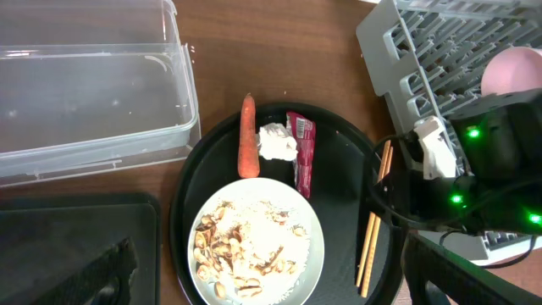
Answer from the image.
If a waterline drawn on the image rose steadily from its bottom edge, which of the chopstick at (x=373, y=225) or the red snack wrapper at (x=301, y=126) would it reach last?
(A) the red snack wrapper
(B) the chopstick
(A)

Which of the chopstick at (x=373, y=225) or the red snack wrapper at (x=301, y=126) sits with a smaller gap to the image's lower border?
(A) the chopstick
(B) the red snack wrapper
(A)

